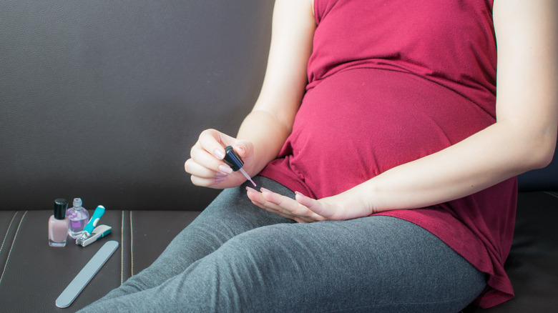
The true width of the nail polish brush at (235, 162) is 1.6 centimetres.
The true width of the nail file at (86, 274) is 1.8 centimetres.
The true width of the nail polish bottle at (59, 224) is 3.0 centimetres.
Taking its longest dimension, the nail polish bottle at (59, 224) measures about 7.1 centimetres.
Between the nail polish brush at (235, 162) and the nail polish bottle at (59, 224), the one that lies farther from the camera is the nail polish bottle.
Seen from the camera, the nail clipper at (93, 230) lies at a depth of 93.4 centimetres.
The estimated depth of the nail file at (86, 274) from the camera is 83.7 centimetres.
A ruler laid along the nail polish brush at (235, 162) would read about 5.9 centimetres.
